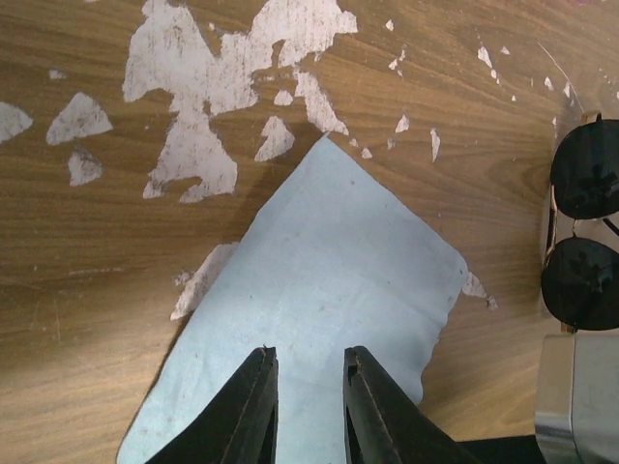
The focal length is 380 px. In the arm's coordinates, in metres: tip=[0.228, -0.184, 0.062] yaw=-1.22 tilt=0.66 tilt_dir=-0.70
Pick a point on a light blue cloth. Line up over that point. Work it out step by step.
Light blue cloth: pixel (336, 270)
Going straight down, the gripper lands at: (229, 313)
Gap right in the image ≈ 0.048 m
Gap up in the image ≈ 0.009 m
Image right, in the arm's axes = (cos(yaw), sin(yaw)) = (cos(-1.22), sin(-1.22)) = (0.344, -0.939)
Image up, in the arm's axes = (-sin(yaw), cos(yaw)) = (0.939, 0.344)
Move = gap right × image right + gap up × image up = 0.048 × (0.344, -0.939) + 0.009 × (0.939, 0.344) = (0.025, -0.042) m
New position = tip + move = (0.228, -0.184) + (0.025, -0.042) = (0.253, -0.226) m
Distance to move = √(0.025² + (-0.042)²) = 0.049 m
Already lined up (within 0.02 m)? 0.049 ≥ 0.02, so no
